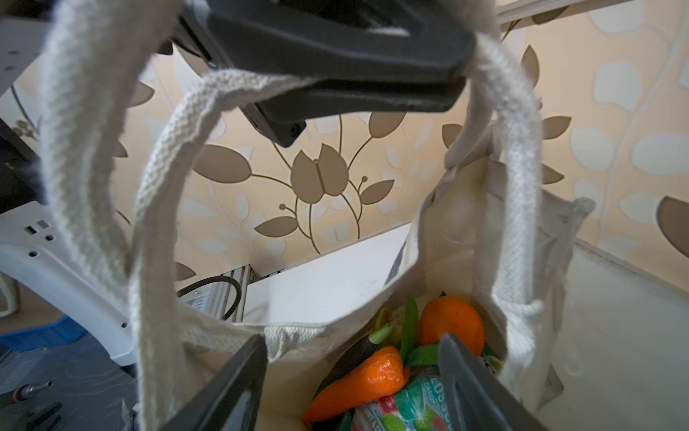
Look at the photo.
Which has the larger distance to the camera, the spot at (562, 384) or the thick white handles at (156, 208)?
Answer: the spot at (562, 384)
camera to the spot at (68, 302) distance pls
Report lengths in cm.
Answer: about 25.9cm
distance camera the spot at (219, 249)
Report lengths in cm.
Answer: about 63.9cm
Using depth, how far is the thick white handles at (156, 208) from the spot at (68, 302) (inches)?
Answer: about 12.1in
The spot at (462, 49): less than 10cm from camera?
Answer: yes
